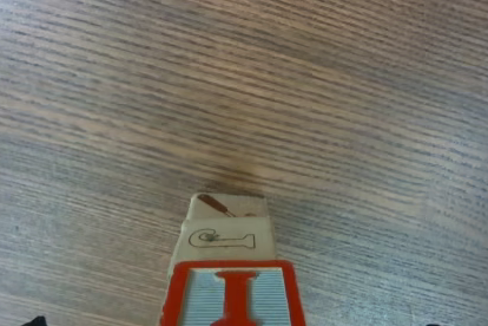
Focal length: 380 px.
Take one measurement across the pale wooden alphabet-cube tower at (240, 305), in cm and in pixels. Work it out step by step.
Real span ≈ 2.9 cm
Opposite edges: (164, 305), (301, 305)
Span in the image = 301 - 164 = 137 px
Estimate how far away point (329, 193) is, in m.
0.15
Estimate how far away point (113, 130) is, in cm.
14.5
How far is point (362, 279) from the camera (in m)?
0.17
